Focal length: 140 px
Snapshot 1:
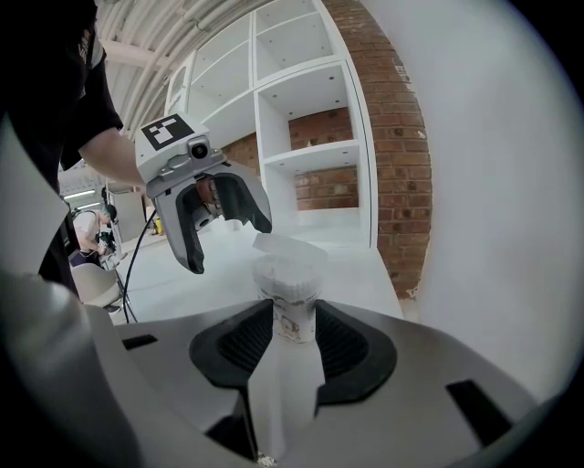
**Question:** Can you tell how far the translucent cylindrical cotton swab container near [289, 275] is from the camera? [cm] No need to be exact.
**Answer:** 10 centimetres.

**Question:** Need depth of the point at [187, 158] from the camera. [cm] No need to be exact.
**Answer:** 12 centimetres.

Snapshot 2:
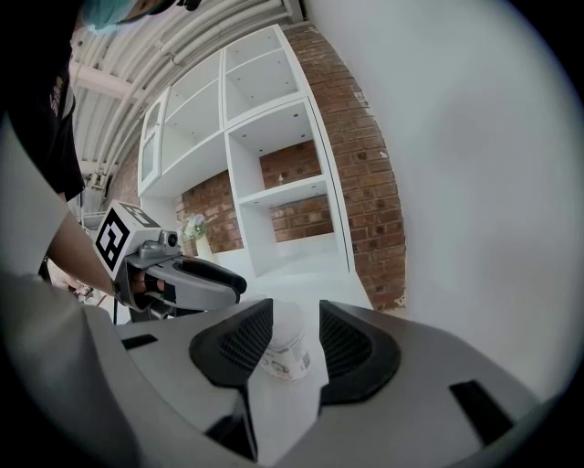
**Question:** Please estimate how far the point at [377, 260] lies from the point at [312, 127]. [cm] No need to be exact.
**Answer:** 62 centimetres.

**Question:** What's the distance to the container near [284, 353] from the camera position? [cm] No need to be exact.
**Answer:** 10 centimetres.

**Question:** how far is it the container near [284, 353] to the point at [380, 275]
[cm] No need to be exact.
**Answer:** 69 centimetres.

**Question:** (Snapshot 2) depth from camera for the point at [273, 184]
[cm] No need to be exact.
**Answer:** 68 centimetres.

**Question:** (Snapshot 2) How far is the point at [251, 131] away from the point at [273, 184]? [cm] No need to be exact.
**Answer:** 30 centimetres.

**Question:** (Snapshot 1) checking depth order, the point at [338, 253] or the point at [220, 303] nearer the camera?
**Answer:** The point at [220, 303].

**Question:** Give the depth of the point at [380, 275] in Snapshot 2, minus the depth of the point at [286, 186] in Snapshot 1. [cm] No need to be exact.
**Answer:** 11 centimetres.

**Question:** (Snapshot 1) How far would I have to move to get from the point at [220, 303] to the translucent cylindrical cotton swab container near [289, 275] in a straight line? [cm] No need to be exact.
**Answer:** 16 centimetres.

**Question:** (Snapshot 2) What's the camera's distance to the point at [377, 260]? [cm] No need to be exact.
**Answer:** 61 centimetres.

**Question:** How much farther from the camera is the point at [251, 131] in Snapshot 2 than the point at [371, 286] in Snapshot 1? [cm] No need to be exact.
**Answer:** 20 centimetres.

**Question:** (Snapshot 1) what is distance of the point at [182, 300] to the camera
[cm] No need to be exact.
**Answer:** 20 centimetres.

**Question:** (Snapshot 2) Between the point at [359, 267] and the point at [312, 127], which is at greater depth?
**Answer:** The point at [359, 267].

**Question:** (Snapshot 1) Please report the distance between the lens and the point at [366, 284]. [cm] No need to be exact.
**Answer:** 20 centimetres.

